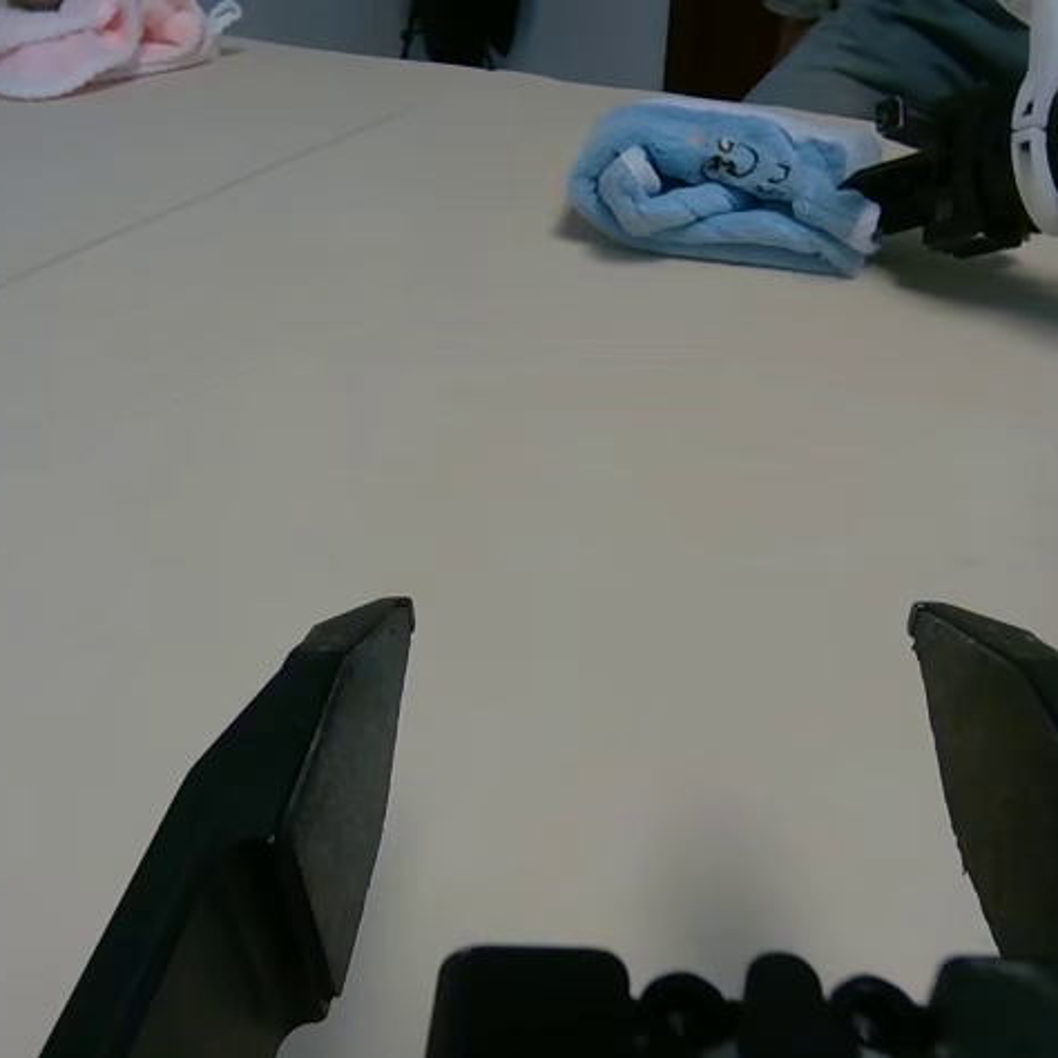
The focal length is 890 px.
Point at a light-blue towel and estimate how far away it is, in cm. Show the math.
Location: (704, 179)
Endpoints: (576, 163), (866, 200)
Size in the image = √((866 - 576)² + (200 - 163)²) = 292 px
True size ≈ 14.1 cm
Distance = focal length · true size / size in the image = 890 · 14.1 / 292 = 43.0 cm
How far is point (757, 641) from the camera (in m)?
0.248
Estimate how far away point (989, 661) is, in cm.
10.4
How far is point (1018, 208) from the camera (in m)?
0.380
